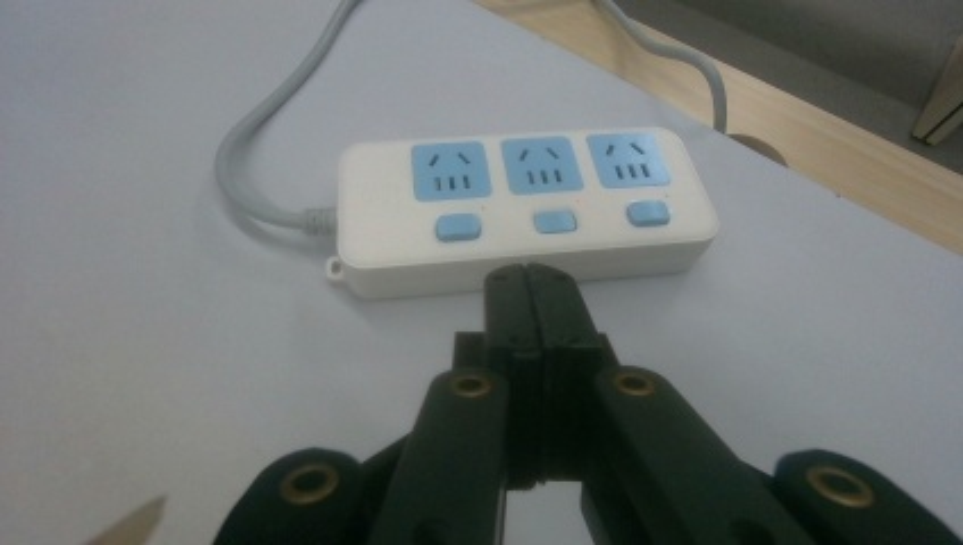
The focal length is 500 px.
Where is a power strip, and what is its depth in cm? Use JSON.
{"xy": [582, 200], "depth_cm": 21.9}
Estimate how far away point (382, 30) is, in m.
0.323
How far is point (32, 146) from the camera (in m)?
0.259
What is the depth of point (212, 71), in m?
0.297
